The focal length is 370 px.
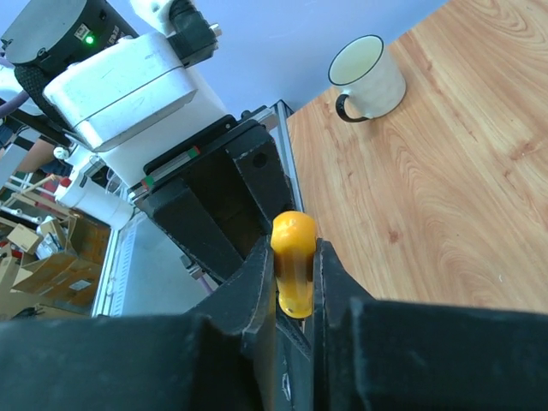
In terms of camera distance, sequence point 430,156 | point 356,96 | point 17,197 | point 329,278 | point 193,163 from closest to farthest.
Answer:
point 329,278, point 193,163, point 430,156, point 356,96, point 17,197

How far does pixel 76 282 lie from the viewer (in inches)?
98.63

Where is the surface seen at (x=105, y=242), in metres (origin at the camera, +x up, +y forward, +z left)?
(-0.252, 2.537, 1.134)

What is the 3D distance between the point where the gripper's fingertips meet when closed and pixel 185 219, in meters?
0.046

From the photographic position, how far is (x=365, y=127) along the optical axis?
56.1 centimetres

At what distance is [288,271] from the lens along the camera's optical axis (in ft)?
0.431

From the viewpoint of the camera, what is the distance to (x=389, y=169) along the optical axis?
49.3cm

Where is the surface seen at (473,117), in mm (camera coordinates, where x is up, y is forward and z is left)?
(110, 444, -249)

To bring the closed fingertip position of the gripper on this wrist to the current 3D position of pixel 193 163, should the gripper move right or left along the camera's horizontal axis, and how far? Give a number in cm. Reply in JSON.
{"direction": "left", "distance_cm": 3.8}

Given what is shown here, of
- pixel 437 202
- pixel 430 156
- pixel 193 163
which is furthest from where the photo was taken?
pixel 430 156

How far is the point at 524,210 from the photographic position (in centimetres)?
35.5

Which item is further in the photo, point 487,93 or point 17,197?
point 17,197

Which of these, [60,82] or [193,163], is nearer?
[60,82]

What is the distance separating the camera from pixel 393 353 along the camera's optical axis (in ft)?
0.105

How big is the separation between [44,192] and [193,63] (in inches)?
147.77

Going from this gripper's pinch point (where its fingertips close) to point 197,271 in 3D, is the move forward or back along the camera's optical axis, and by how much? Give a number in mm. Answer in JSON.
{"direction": "forward", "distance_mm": 80}

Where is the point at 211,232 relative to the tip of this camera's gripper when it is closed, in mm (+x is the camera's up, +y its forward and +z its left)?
(4, 25, 31)

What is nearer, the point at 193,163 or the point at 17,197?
the point at 193,163

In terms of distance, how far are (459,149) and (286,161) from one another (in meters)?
0.298

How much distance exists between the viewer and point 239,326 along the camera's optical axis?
0.223 ft

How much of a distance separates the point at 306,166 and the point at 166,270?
1.170ft

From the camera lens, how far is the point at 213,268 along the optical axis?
18.2 cm

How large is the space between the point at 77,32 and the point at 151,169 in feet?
0.243

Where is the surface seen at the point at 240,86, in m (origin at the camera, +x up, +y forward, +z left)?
(0.234, 0.721, 0.065)

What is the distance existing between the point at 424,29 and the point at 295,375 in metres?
0.551

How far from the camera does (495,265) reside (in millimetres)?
351

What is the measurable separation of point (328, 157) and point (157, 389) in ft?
1.864
